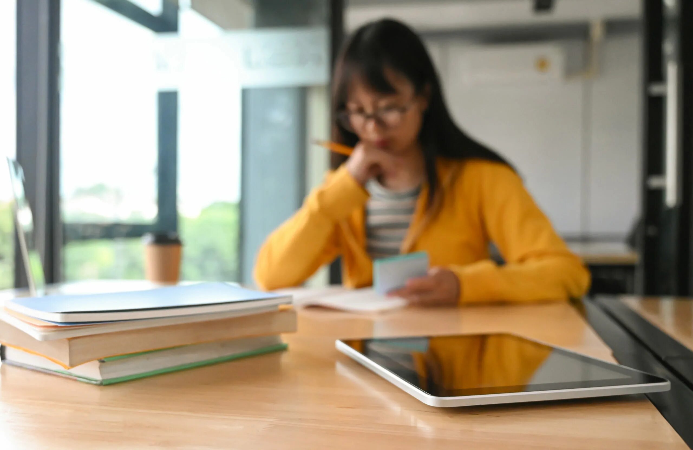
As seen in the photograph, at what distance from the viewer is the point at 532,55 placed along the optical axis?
438cm

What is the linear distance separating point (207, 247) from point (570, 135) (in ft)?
10.7

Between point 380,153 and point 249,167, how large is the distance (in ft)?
3.42

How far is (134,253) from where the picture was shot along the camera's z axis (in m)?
2.13

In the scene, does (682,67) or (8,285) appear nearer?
(8,285)

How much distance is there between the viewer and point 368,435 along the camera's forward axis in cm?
39

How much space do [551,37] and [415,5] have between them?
1188 mm

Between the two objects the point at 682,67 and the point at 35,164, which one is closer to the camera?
the point at 35,164

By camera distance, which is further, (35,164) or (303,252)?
(35,164)

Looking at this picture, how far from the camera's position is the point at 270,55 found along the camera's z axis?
7.41 feet

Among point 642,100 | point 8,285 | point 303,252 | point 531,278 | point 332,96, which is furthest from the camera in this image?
point 642,100

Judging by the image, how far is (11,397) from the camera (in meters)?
0.47

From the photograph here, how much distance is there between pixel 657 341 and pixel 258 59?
6.12ft

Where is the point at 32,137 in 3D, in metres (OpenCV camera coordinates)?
(-1.02, -0.28, 1.92)

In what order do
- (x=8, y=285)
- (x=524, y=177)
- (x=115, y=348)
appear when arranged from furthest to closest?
1. (x=524, y=177)
2. (x=8, y=285)
3. (x=115, y=348)

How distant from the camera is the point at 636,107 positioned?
436 cm

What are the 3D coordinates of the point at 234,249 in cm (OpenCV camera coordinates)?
(-43, 10, 229)

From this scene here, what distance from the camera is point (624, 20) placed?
14.2ft

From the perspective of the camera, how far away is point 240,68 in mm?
2229

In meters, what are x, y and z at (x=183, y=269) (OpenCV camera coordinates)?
(-0.63, 0.17, 2.28)

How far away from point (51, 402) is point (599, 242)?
178 inches

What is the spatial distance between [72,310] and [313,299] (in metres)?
0.59

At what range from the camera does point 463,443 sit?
0.37 meters
